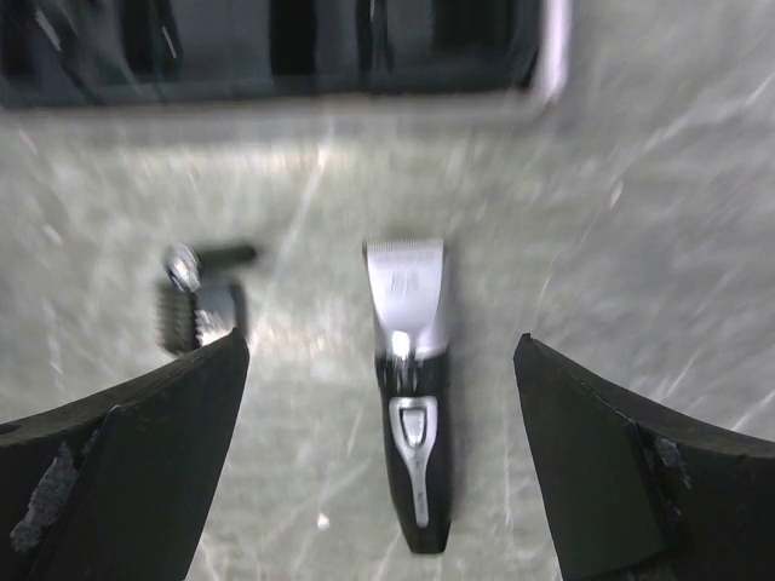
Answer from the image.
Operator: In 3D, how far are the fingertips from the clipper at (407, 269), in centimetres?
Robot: The clipper at (407, 269) is 9.7 centimetres away.
